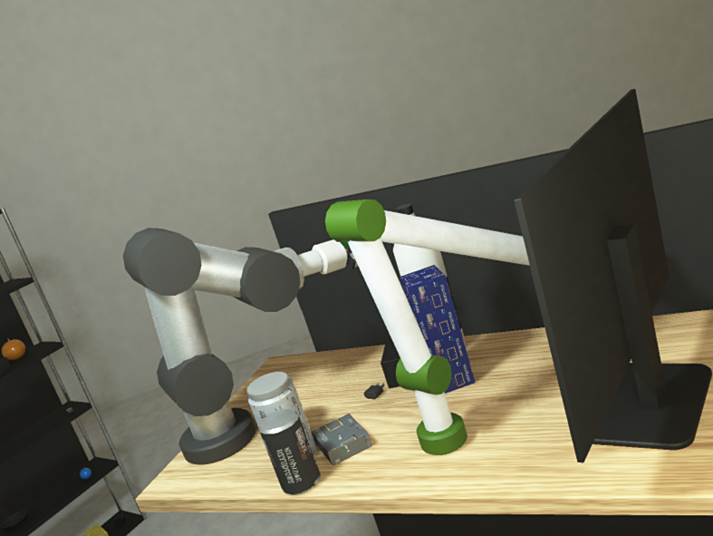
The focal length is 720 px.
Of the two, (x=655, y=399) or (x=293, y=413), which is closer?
(x=655, y=399)

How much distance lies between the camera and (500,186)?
1581 mm

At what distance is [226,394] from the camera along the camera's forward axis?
1.317 meters

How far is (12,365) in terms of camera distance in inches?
96.85

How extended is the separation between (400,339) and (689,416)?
0.420 m

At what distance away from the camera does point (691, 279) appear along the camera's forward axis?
1509 millimetres

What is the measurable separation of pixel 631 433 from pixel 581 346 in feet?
0.746

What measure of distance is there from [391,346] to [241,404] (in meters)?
0.352

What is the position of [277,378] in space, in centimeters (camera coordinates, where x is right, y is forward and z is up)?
(-13.2, 121.0, -18.5)

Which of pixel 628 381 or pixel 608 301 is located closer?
pixel 608 301

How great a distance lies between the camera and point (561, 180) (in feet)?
2.840

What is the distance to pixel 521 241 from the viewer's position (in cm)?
114.7

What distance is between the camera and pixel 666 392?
3.571 ft

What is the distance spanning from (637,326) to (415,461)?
15.47 inches

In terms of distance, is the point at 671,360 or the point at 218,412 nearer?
the point at 671,360

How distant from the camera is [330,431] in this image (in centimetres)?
124.6

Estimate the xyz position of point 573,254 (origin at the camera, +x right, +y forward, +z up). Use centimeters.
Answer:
(26.6, 88.3, 1.7)
